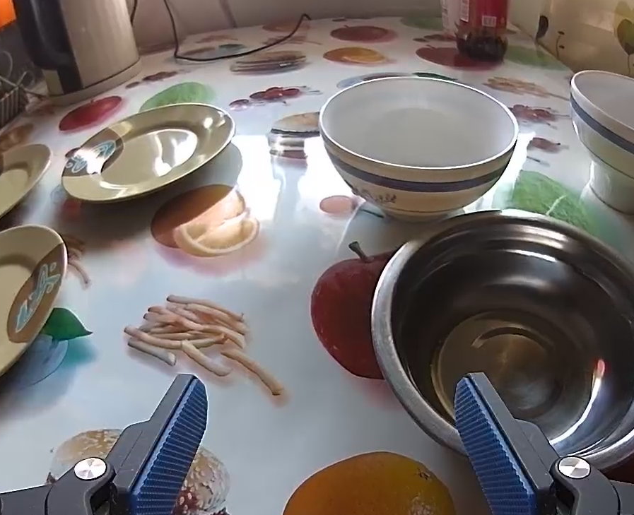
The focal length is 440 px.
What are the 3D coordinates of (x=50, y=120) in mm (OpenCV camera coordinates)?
(-343, -177, 464)

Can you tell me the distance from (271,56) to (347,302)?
1.352 ft

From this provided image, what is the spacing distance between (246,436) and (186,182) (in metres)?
0.202

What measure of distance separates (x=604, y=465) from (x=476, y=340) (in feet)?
0.293

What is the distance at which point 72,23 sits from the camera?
1.405 ft

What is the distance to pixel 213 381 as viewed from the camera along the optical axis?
0.189 meters

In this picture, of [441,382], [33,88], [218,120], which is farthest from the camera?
[33,88]

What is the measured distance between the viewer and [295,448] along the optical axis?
0.163 meters

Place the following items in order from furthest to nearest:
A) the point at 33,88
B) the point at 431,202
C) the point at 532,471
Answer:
1. the point at 33,88
2. the point at 431,202
3. the point at 532,471

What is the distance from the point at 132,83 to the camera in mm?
508

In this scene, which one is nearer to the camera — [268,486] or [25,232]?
[268,486]

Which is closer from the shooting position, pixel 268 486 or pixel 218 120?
pixel 268 486

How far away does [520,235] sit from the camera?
0.190 metres

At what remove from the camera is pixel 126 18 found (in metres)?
0.499

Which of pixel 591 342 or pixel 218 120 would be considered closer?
pixel 591 342

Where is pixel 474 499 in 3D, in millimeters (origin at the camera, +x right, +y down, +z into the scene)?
(59, 91, 138)

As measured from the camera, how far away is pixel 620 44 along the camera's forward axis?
0.441 meters

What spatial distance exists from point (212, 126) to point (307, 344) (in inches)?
8.78

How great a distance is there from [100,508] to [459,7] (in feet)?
1.843

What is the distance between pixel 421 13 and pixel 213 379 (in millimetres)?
688

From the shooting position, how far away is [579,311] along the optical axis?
177mm

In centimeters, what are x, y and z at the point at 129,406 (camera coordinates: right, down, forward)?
(-8.8, 6.9, 18.1)

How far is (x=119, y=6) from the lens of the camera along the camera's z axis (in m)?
0.474
